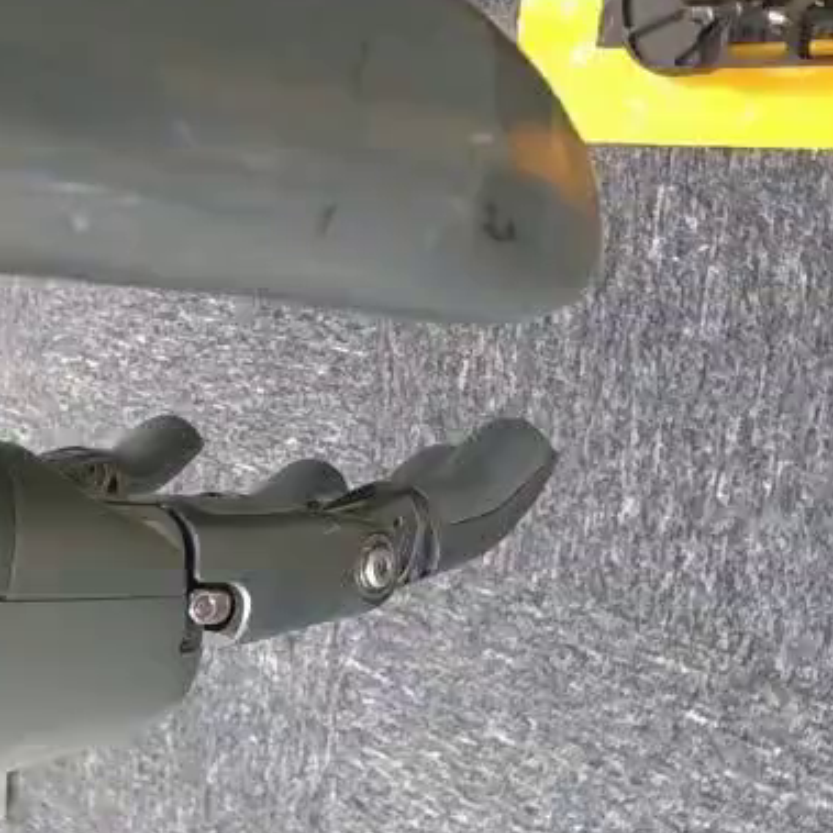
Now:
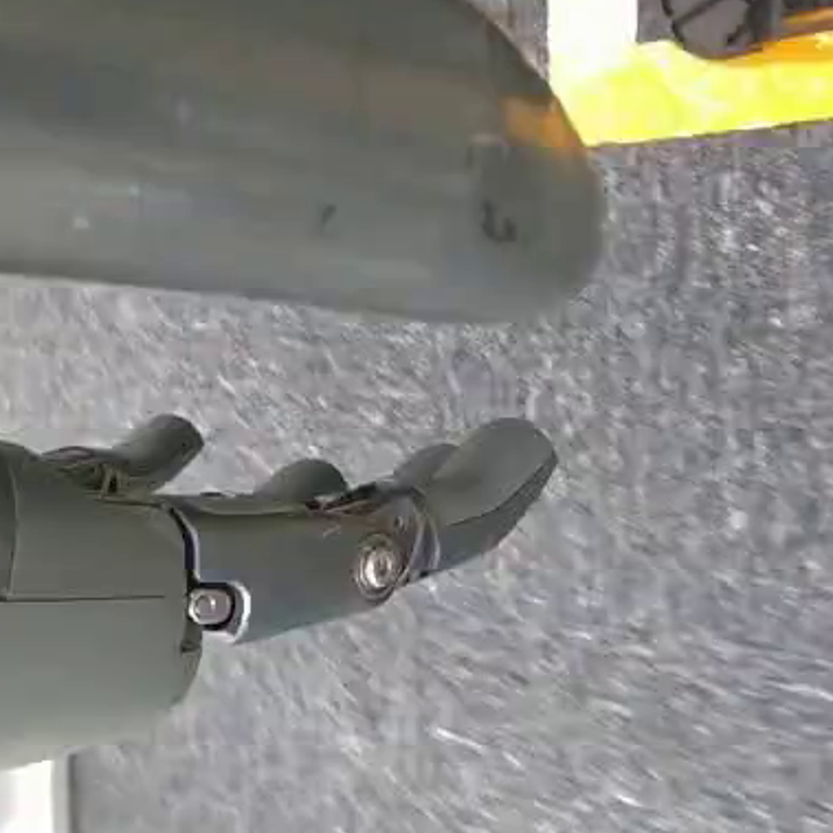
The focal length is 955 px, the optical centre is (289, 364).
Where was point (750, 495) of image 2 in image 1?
[644, 485]
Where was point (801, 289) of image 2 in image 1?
[712, 304]
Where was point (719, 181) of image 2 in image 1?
[655, 191]
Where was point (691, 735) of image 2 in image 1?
[565, 689]
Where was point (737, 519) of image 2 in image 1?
[630, 506]
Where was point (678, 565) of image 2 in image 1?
[573, 540]
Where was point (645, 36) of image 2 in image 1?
[605, 40]
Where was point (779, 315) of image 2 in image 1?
[690, 325]
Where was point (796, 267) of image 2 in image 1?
[711, 283]
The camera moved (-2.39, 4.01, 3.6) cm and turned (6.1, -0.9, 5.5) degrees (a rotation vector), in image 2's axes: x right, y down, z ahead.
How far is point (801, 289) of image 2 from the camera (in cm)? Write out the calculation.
In image 1: (712, 304)
Lens distortion: small
Without the rotation = (712, 304) rotated by (-6.1, 0.9, -5.5) degrees = (726, 364)
Disparity in x = 726 − 801 = -75 px
Pixels from centre = 726 − 289 = 437 px
Depth = (focal length × move right − pixels from centre × move ahead) ÷ disparity = (955 × (-2.39) − 437 × 3.6) ÷ (-75) = (-2282.45 − 1573.2) ÷ (-75) = -3855.65 ÷ (-75) = 51.4 cm
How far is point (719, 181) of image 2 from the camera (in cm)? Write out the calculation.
In image 1: (655, 191)
Lens distortion: small
Without the rotation = (655, 191) rotated by (-6.1, 0.9, -5.5) degrees = (653, 259)
Disparity in y = 259 − 181 = 78 px
Pixels from centre = 259 − 364 = -105 px
Depth = (focal length × move down − pixels from centre × move ahead) ÷ disparity = (955 × 4.01 − (-105) × 3.6) ÷ 78 = (3829.55 − (-378)) ÷ 78 = 4207.55 ÷ 78 = 53.9 cm
